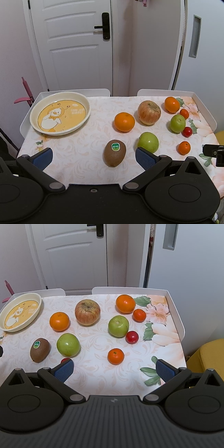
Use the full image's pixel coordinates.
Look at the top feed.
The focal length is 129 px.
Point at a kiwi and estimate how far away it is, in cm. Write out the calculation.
Location: (115, 153)
Edge pixels: (107, 166), (120, 140)
Span in the image = √((120 − 107)² + (166 − 140)²) = 29 px
Actual span ≈ 6.6 cm
Distance = focal length × actual span ÷ span in the image = 129 × 6.6 ÷ 29 = 29.4 cm
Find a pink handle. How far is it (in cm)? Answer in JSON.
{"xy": [24, 98], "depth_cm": 60.8}
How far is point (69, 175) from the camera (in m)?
0.279
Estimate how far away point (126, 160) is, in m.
0.299
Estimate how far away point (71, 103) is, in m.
0.463
